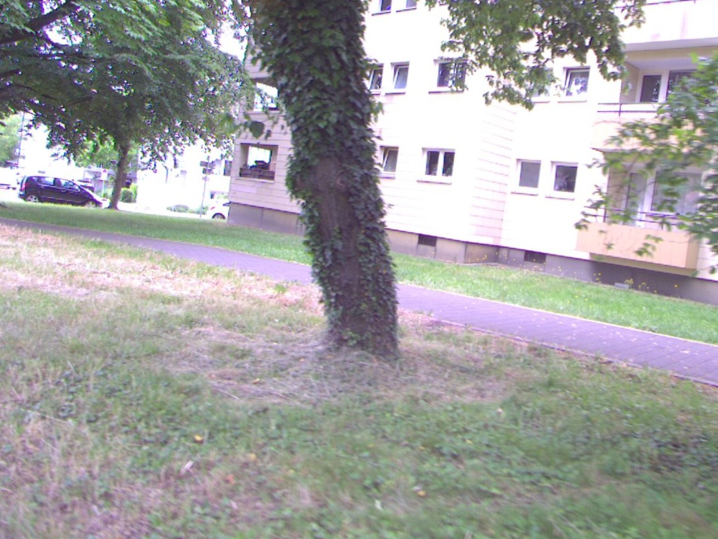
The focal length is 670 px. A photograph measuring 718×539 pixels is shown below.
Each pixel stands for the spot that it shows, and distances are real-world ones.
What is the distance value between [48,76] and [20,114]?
375 centimetres

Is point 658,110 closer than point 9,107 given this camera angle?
Yes

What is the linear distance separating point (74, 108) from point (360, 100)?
24508 millimetres

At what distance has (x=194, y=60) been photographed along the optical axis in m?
20.6

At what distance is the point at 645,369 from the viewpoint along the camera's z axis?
6.53 meters

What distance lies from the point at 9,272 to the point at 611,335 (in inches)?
298

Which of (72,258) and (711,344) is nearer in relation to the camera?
(711,344)

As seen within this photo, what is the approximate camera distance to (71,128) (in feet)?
86.4

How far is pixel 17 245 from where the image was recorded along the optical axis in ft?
36.8

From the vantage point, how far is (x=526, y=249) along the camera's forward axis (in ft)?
63.3

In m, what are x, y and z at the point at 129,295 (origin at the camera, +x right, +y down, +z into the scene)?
(-2.46, 0.27, 7.86)

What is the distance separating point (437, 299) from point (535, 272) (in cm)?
800

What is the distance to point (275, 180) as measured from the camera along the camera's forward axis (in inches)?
1059

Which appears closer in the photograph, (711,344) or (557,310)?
(711,344)

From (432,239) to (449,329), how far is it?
12427 millimetres

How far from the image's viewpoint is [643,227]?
17291 millimetres

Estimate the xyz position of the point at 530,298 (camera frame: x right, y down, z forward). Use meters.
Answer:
(3.02, 0.50, 11.44)

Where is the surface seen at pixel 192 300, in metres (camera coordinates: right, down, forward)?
(-1.83, 0.33, 8.00)

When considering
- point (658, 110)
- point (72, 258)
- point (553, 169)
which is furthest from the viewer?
point (553, 169)

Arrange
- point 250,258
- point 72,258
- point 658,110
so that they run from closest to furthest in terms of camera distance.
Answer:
point 658,110 < point 72,258 < point 250,258

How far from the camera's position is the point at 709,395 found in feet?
19.0

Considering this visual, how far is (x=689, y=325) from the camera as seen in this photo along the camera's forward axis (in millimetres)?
10494

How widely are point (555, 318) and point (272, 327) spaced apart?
453cm
